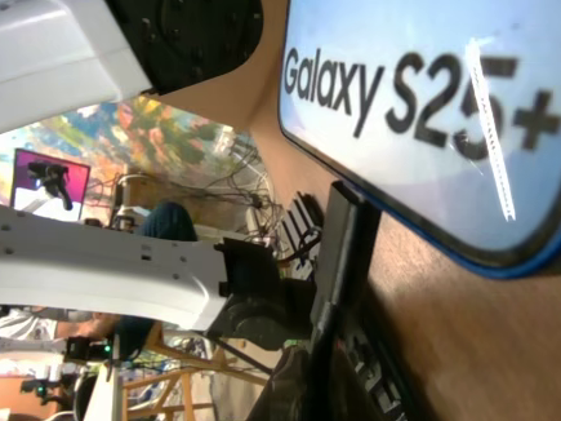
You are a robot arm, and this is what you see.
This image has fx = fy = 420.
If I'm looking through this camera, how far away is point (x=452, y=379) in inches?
It's about 13.1in away.
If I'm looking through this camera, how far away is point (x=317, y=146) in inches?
It's about 2.8in away.
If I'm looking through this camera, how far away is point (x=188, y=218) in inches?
It's about 82.0in away.
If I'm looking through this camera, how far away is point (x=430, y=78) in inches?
It's about 1.7in away.
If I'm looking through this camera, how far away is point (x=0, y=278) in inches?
It's about 11.8in away.
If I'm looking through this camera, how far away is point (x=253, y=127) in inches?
It's about 34.9in away.
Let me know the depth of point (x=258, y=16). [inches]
Maybe 8.2in.
